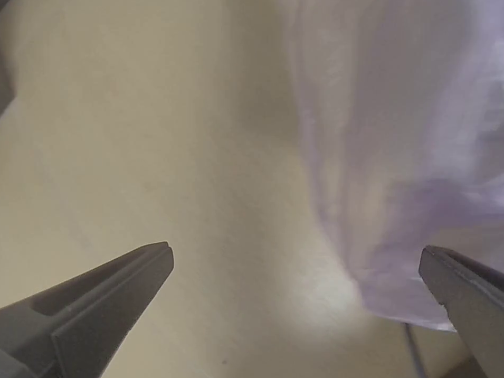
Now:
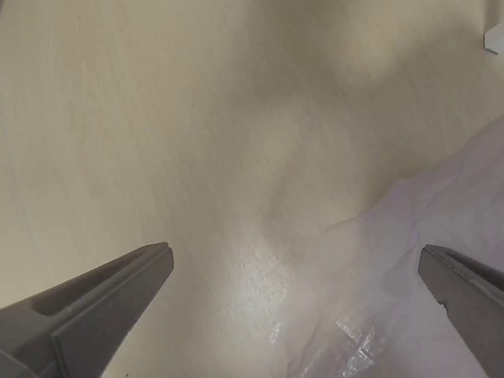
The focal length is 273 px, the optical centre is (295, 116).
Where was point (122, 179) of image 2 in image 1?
[171, 165]
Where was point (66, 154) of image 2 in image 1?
[116, 167]
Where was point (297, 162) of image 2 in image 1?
[308, 96]
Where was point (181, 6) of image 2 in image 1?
[176, 20]
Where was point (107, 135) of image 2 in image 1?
[148, 136]
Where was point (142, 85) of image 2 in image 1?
[165, 87]
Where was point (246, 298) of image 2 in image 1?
[310, 226]
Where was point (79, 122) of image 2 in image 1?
[120, 136]
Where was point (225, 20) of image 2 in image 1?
[214, 18]
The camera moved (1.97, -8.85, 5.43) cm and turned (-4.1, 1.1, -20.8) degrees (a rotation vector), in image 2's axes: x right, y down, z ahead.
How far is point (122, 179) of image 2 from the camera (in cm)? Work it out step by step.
Match in image 1: (171, 165)
Lens distortion: too large to triangulate
Depth by eye ≈ 26.0 cm
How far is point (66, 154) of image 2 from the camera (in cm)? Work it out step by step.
Match in image 1: (116, 167)
Lens distortion: too large to triangulate
Depth by eye ≈ 25.9 cm
